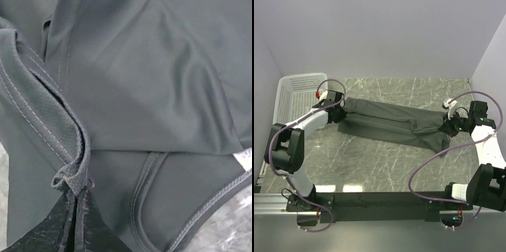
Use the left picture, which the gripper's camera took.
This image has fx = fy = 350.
**How far away from the viewer does point x=47, y=8 sit (cm)? Just the number.**
28.0

**Find which of point x=117, y=84 and point x=67, y=206 lies farther from the camera.**
point x=117, y=84

**Compute the norm of the vector from point x=119, y=180 to the collar at x=190, y=211. Use cm. Just the number.**
6.1

